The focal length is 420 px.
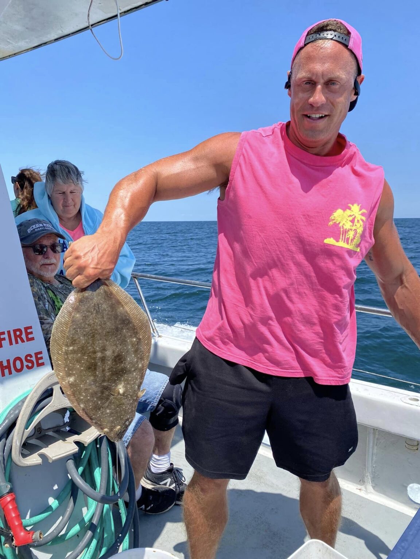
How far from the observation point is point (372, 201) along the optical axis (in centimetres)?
182

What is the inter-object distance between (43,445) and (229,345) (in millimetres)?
969

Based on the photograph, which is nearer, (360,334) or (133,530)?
(133,530)

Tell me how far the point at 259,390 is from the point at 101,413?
80 cm

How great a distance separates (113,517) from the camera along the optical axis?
85.9 inches

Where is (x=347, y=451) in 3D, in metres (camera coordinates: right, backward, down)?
(0.66, -2.02, 0.83)

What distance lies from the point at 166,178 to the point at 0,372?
1.15 metres

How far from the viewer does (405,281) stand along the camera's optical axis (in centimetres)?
211

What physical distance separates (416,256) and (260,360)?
21660 millimetres

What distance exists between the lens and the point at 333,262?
1.79 metres

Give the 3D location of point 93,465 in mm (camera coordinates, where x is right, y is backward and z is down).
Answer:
(-591, -2129, 943)

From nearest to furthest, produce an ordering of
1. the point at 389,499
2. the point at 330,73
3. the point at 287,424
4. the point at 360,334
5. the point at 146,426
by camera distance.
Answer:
the point at 330,73
the point at 287,424
the point at 146,426
the point at 389,499
the point at 360,334

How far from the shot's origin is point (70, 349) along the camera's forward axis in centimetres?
130

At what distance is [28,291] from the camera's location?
198 cm

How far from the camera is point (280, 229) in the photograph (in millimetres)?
1758

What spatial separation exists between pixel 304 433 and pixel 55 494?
1.25 meters

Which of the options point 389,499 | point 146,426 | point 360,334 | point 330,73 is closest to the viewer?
point 330,73

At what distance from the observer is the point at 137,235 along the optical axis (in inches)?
1933

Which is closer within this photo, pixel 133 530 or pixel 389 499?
pixel 133 530

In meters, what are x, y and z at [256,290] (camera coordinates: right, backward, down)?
(0.20, -1.83, 0.05)

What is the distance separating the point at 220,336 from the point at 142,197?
743mm

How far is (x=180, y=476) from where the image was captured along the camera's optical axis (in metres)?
2.96

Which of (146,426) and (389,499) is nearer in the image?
(146,426)
